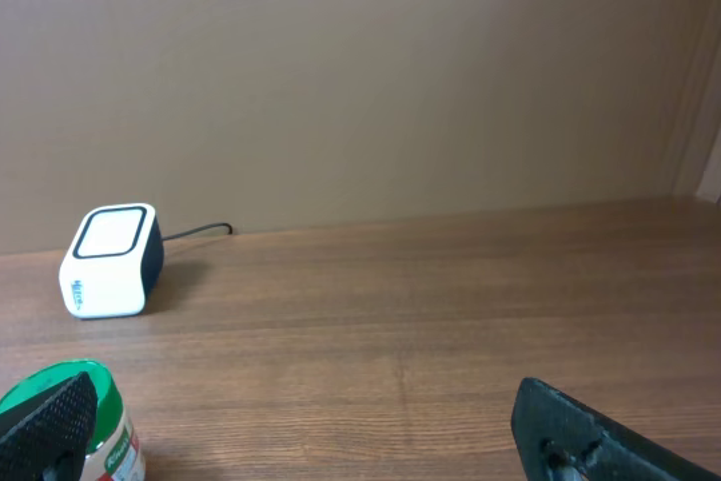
Prompt: Does the boxy white scanner miss out on being the less distant of it and the jar from the lens?
Response: yes

Prompt: From the camera's view, which side of the gripper, left or right, is the same side the jar is on?
Response: left

Prompt: First claim: the boxy white scanner is not nearer the camera than the jar. Second claim: the jar is not nearer the camera than the boxy white scanner. Which is accurate, the second claim or the first claim?
Response: the first claim

Prompt: If this image were a map with north pointing up, which of the boxy white scanner or the jar would lie further north?
Response: the boxy white scanner

